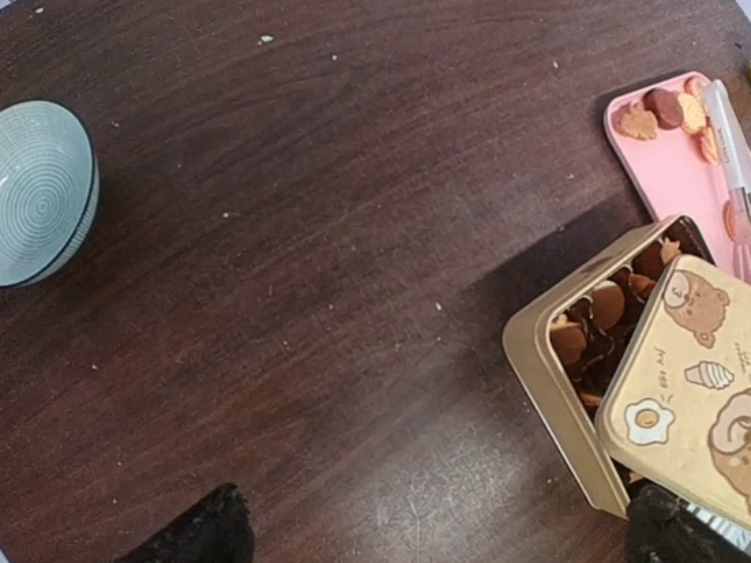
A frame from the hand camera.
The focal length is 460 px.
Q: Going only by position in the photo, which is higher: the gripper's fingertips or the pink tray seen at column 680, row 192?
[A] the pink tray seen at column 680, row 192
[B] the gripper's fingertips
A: [A]
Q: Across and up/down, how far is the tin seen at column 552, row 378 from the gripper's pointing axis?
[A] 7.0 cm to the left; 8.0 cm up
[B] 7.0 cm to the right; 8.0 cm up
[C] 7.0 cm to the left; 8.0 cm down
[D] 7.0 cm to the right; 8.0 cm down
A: [D]
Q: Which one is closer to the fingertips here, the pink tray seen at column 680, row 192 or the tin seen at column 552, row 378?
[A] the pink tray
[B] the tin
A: [B]
